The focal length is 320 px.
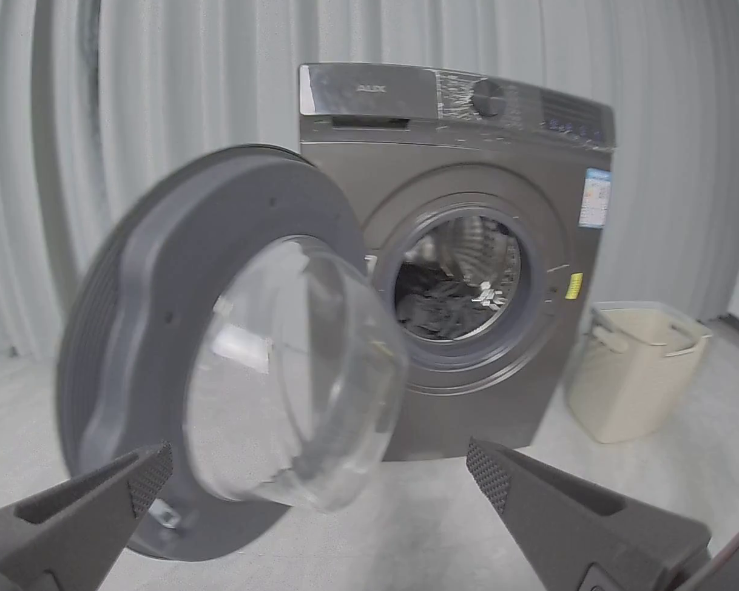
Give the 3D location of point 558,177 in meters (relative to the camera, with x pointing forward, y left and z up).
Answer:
(0.521, -0.350, 0.209)

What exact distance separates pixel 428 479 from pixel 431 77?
0.842 metres

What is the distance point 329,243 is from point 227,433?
0.231 meters

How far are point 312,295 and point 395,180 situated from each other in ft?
0.965

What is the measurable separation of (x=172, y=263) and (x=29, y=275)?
118.1 centimetres

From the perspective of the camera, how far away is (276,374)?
231 millimetres

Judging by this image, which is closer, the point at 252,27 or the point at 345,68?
the point at 345,68

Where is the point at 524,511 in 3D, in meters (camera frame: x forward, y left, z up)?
(0.073, -0.044, -0.057)

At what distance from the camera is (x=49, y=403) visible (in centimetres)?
71.4

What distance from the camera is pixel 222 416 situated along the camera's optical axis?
0.688 ft

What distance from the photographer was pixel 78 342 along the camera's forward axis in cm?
13.3

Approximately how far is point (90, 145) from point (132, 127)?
16.0cm

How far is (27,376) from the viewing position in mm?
785

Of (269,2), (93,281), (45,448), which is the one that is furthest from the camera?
(269,2)

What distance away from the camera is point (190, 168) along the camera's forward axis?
0.194m

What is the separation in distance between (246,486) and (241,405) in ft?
0.271

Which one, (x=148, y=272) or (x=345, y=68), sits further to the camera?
(x=345, y=68)

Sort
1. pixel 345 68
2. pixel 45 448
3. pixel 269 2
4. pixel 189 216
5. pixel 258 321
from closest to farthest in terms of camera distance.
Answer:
1. pixel 189 216
2. pixel 258 321
3. pixel 345 68
4. pixel 45 448
5. pixel 269 2

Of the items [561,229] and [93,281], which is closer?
[93,281]

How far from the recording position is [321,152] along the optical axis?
1.512ft

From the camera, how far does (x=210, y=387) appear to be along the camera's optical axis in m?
0.205

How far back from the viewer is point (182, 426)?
0.637ft

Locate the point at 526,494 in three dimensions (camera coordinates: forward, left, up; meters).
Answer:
(0.073, -0.043, -0.052)
